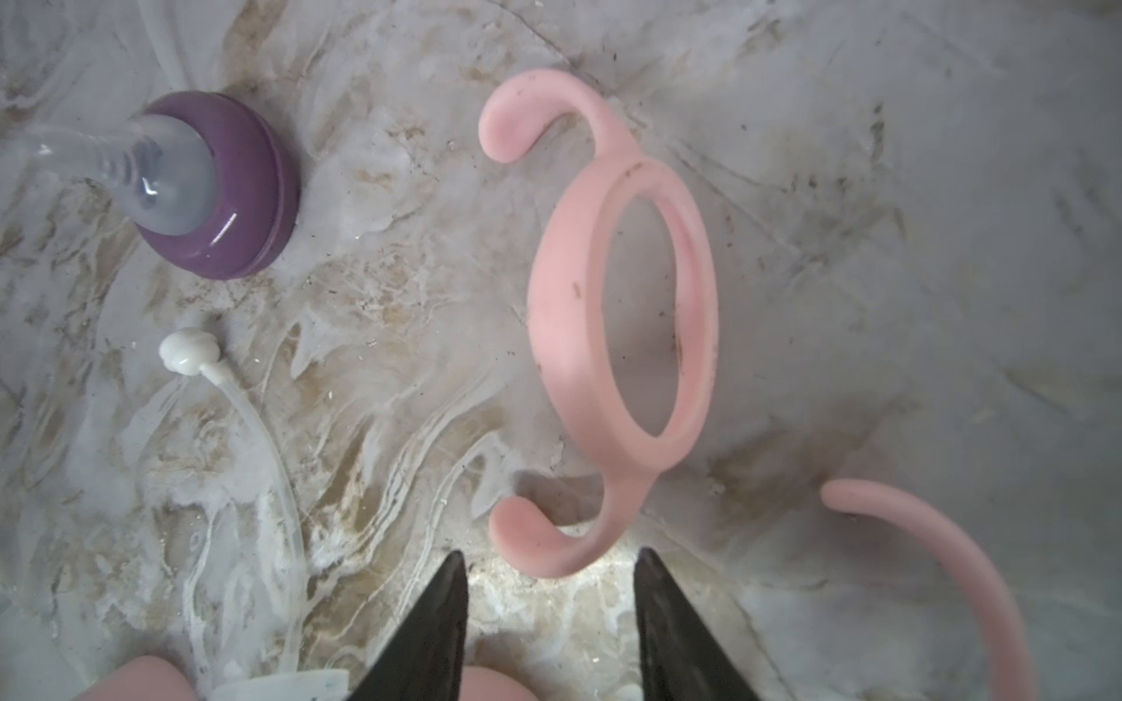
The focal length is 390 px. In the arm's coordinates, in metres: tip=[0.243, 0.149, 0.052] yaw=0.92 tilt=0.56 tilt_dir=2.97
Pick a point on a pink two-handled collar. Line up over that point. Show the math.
Pink two-handled collar: at (624, 316)
Going straight down, the gripper lands at: (587, 512)
Error right in the image ≈ 0.013 m
Error up in the image ≈ 0.062 m
Image right, in the arm's axes = (cos(yaw), sin(yaw)) = (cos(0.92), sin(0.92)) = (0.606, 0.796)
Image up, in the arm's axes = (-sin(yaw), cos(yaw)) = (-0.796, 0.606)
Move = error right * image right + error up * image up = 0.013 * (0.606, 0.796) + 0.062 * (-0.796, 0.606) = (-0.041, 0.048) m
Target = tip + move = (0.243, 0.149) + (-0.041, 0.048) = (0.202, 0.197) m
Length of the move = sqrt((-0.041)^2 + 0.048^2) = 0.063 m
Already lined up (within 0.02 m)? 0.063 >= 0.02, so no
